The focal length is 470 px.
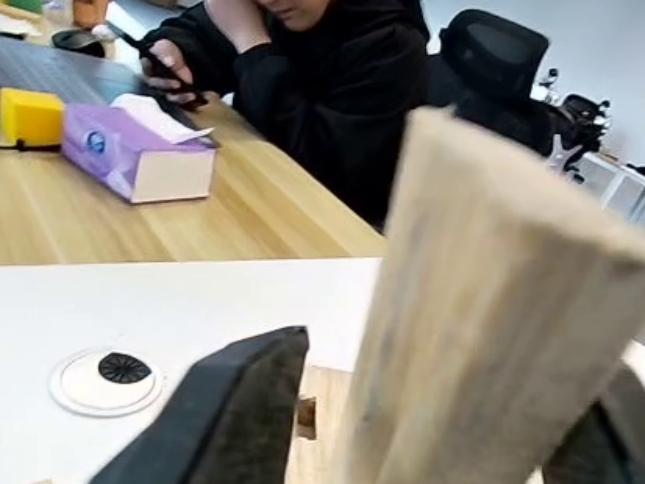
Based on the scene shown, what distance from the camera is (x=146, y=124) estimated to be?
0.573 metres

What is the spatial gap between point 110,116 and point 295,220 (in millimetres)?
223

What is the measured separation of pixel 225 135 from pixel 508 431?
2.678ft

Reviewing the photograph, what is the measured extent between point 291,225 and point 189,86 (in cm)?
40.1

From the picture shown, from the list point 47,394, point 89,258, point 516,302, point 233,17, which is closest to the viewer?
point 516,302

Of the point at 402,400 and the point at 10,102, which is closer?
the point at 402,400

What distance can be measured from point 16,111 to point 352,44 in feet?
1.653

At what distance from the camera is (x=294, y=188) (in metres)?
0.740

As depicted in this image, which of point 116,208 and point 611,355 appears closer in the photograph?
point 611,355

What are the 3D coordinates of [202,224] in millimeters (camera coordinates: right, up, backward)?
(-127, 17, -544)

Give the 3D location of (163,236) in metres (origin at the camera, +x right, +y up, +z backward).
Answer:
(-0.152, 0.003, -0.498)

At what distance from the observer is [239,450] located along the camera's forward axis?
67mm

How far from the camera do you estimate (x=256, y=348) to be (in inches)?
3.18

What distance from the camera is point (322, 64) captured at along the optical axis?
2.845ft

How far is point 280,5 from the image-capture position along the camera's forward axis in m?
0.830

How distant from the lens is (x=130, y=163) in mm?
517

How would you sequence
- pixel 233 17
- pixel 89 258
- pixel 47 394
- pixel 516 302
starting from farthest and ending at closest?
pixel 233 17, pixel 89 258, pixel 47 394, pixel 516 302

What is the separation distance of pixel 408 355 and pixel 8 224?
457 millimetres

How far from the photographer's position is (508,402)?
0.057 meters

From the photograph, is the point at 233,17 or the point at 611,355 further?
the point at 233,17

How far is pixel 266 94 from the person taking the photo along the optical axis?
0.870 m

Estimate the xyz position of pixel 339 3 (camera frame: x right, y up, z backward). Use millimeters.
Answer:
(34, 400, -858)
